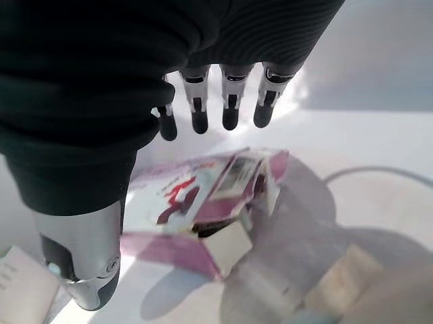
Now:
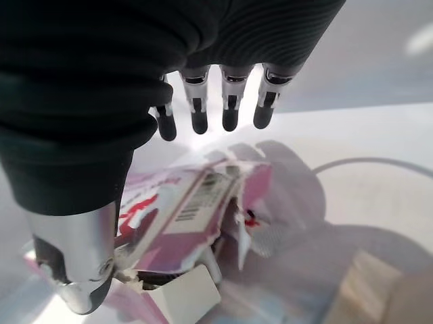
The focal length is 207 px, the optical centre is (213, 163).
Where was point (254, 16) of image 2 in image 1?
on the gripper
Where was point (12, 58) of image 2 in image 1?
on the gripper
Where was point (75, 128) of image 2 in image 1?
on the gripper
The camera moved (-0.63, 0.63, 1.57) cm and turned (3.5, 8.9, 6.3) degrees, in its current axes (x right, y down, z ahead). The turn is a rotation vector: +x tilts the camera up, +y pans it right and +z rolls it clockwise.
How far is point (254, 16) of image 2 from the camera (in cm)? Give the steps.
Same point in image 1: it moves with the camera, so can't triangulate
Depth ≈ 6.5 cm
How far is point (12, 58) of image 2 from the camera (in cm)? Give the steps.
Same point in image 1: it moves with the camera, so can't triangulate
Depth ≈ 3.9 cm
